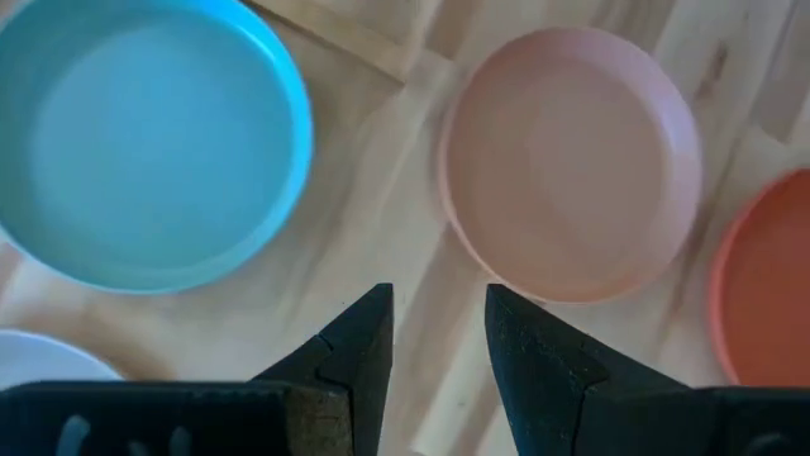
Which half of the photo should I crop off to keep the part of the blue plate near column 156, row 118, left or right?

right

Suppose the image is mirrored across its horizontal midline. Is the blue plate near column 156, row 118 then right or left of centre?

left

